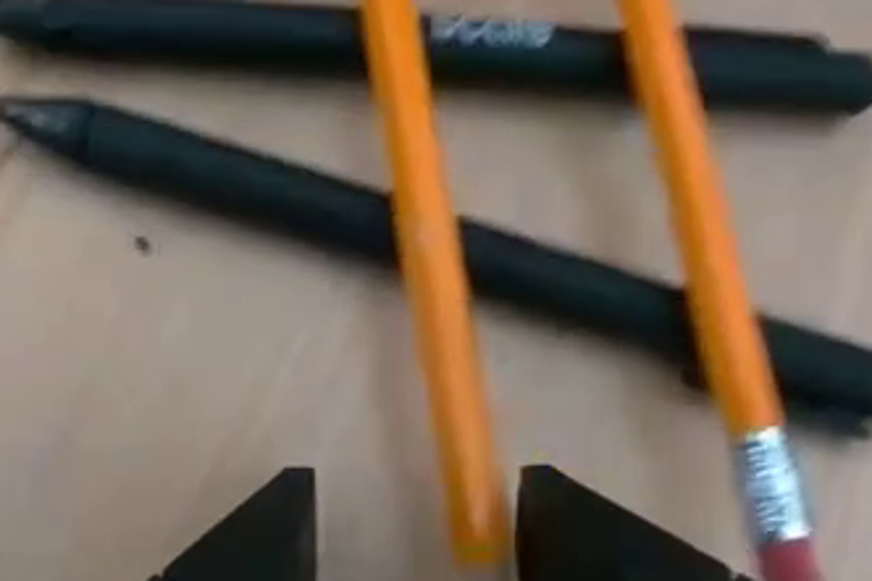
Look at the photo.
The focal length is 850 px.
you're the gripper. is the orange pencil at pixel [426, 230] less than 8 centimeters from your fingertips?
Yes
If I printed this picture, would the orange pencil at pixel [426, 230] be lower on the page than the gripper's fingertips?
No
